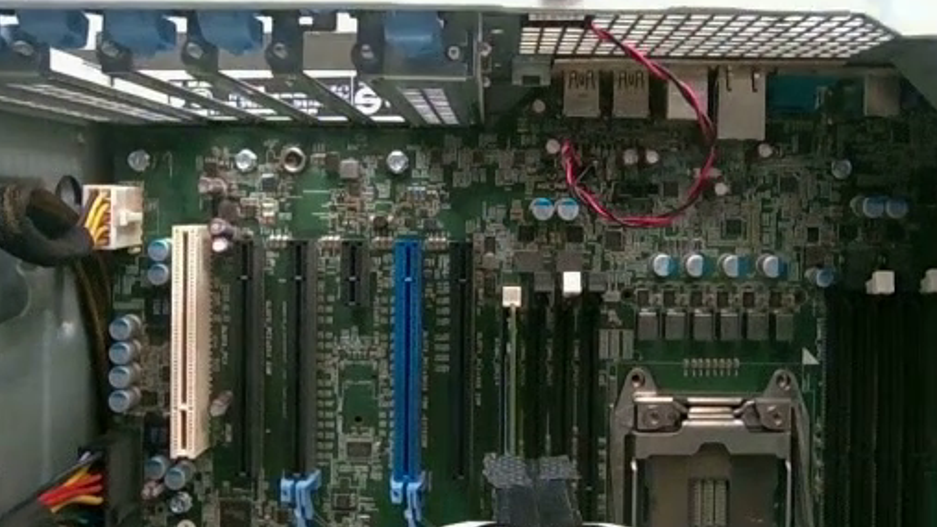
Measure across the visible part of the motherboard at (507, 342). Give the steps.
Physical size ≈ 27.0 cm
Edge pixels: (129, 371), (826, 318)
Size in the image = √((826 - 129)² + (371 - 318)²) = 699 px
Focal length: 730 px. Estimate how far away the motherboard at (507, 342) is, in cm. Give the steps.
Depth = focal length · physical size / size in the image = 730 · 27.0 / 699 = 28.2 cm
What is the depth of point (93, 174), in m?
0.28
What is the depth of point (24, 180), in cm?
24.0
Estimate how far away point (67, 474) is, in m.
0.25
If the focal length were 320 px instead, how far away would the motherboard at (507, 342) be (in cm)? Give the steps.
Depth = focal length · physical size / size in the image = 320 · 27.0 / 699 = 12.4 cm
